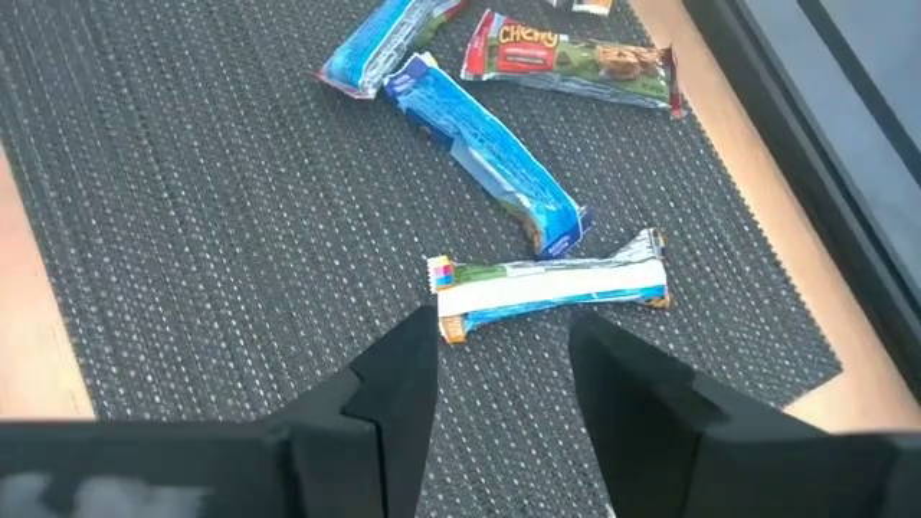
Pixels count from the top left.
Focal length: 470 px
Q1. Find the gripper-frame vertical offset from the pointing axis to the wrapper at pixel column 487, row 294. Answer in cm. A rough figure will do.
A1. down: 4

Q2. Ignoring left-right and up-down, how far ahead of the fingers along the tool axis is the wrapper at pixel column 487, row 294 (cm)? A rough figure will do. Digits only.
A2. 11

